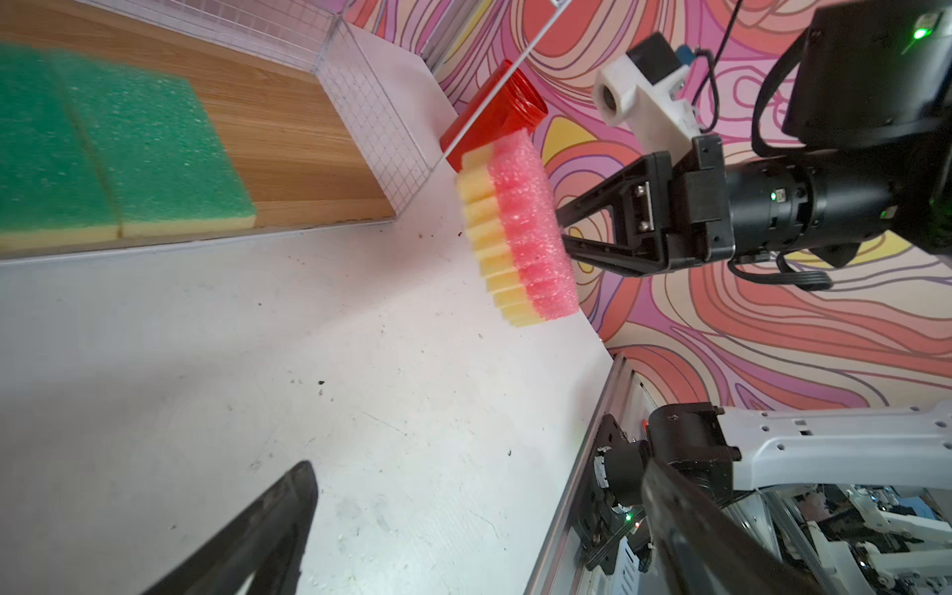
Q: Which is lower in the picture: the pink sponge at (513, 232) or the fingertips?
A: The fingertips
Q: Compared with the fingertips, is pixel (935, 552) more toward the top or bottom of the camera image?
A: Bottom
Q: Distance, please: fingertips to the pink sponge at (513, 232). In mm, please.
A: Roughly 113 mm
